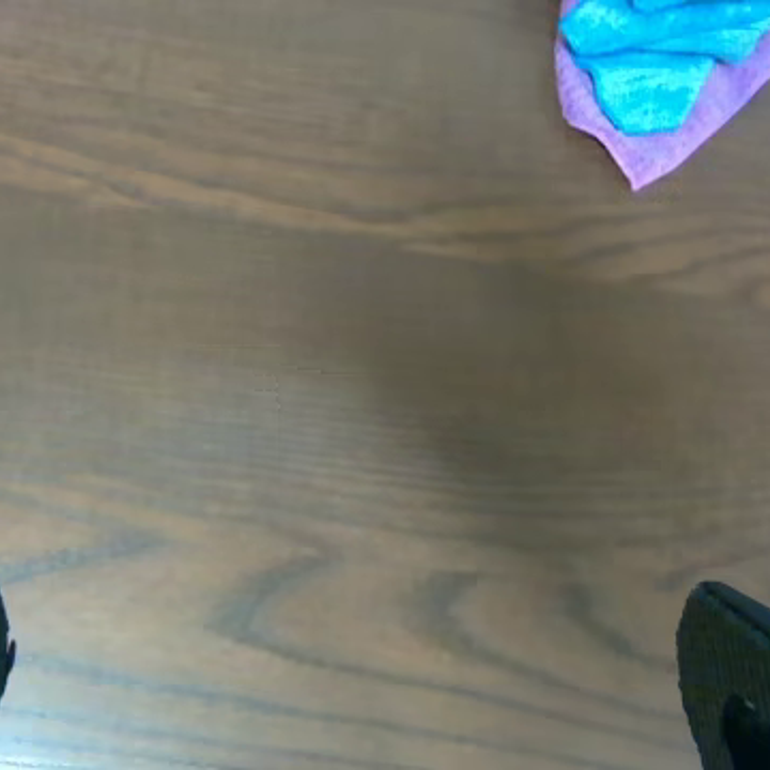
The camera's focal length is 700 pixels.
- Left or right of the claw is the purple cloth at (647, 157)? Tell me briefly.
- It's right for the purple cloth.
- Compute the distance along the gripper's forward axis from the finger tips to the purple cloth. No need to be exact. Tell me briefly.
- Something like 0.40 metres.
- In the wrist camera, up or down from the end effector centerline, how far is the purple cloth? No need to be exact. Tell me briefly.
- A correction of 0.02 metres up.
